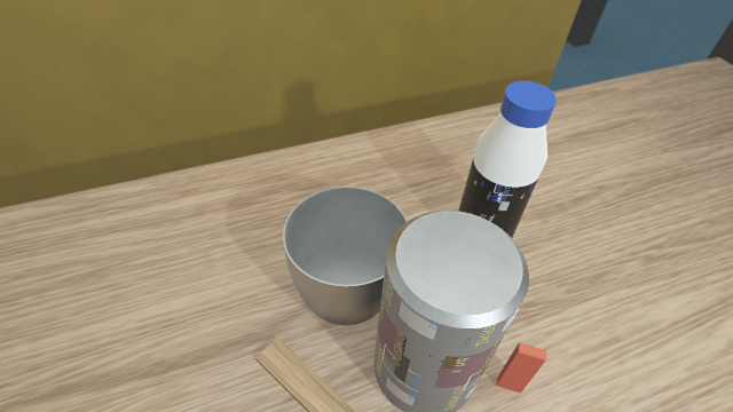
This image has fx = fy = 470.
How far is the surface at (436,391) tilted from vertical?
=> 0°.
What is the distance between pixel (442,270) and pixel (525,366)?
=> 106 mm.
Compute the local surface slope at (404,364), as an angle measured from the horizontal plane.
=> 90°.
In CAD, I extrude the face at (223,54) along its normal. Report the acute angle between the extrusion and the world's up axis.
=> 90°.
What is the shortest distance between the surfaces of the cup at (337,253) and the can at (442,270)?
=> 7 mm.
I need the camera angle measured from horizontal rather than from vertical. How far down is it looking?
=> 48°.
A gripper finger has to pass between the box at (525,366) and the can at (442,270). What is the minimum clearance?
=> 14 mm.
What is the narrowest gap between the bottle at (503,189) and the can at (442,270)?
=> 68 mm.
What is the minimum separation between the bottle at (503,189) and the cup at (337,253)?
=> 56 mm.
